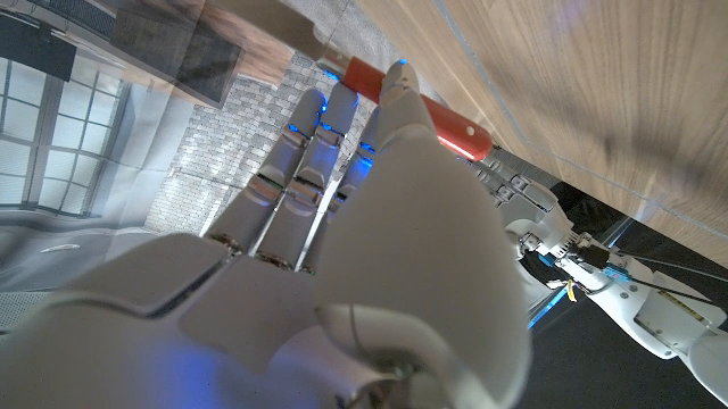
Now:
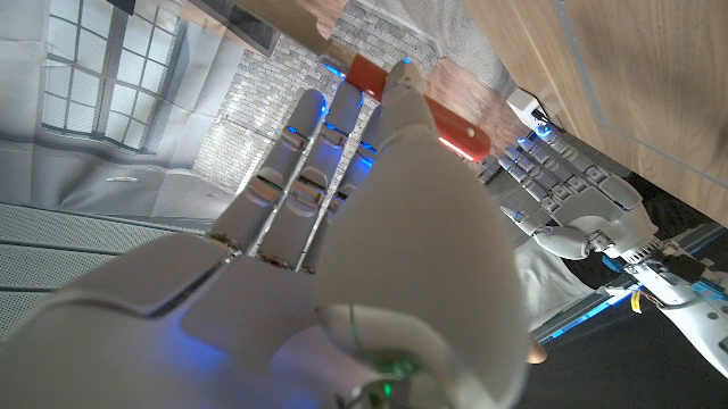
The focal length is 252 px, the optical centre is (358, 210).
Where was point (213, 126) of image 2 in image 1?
[165, 180]
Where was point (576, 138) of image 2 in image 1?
[509, 153]
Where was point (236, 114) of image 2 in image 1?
[190, 165]
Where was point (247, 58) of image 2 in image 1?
[198, 112]
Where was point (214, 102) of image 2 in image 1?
[165, 157]
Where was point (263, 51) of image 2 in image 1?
[214, 104]
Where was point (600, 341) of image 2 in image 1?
[562, 329]
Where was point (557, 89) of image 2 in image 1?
[486, 116]
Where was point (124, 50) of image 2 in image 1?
[60, 116]
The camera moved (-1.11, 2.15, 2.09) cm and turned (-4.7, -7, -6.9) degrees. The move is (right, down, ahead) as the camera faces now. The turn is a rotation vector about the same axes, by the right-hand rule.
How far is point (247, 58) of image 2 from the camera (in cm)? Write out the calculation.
In image 1: (198, 112)
Lens distortion: small, but non-square pixels can throw off triangulation
Depth by eye ≈ 50.0 cm
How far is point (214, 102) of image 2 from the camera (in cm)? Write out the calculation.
In image 1: (165, 157)
Lens distortion: small, but non-square pixels can throw off triangulation
Depth by eye ≈ 53.5 cm
